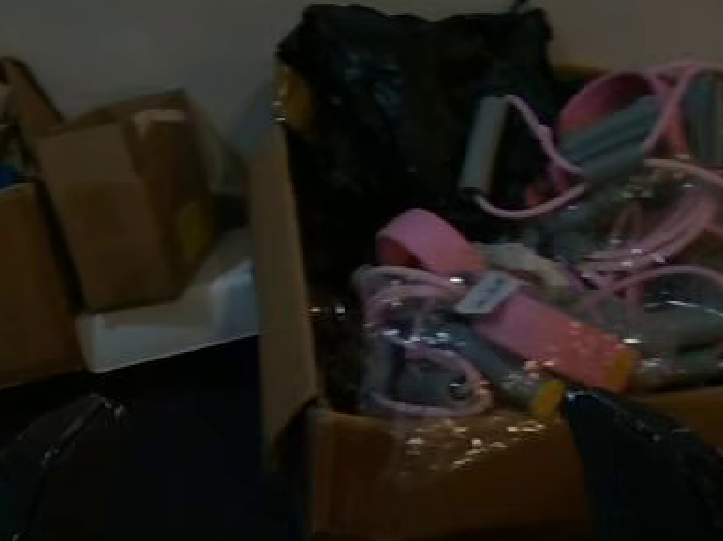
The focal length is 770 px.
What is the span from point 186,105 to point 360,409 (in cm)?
54.3

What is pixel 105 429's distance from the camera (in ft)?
0.323

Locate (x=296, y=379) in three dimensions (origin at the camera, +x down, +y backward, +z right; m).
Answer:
(0.090, -0.632, -0.054)

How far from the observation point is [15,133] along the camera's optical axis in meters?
0.916

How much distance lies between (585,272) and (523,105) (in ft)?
0.599

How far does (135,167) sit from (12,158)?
17.0 centimetres

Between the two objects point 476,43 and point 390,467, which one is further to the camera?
point 476,43

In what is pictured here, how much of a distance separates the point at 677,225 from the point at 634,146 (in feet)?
0.260

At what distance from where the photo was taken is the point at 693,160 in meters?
0.735

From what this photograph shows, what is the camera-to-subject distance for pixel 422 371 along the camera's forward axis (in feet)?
2.035

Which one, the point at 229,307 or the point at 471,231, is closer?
the point at 471,231

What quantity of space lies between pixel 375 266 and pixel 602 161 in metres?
0.220

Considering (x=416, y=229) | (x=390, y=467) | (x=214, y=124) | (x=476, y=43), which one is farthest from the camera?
(x=214, y=124)

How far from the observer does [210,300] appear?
0.942m

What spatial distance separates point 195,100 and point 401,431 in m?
0.618

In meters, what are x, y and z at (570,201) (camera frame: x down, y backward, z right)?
(-0.064, -0.742, 0.192)

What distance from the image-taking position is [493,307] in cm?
59.2

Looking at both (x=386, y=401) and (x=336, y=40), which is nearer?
(x=386, y=401)

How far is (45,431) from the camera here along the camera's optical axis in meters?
0.085

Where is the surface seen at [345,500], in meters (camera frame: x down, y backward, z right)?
(0.201, -0.664, -0.014)

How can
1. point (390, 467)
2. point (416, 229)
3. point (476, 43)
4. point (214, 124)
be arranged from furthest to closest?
point (214, 124) > point (476, 43) > point (416, 229) > point (390, 467)

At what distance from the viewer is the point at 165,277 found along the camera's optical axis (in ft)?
2.999

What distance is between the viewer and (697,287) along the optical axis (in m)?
0.683
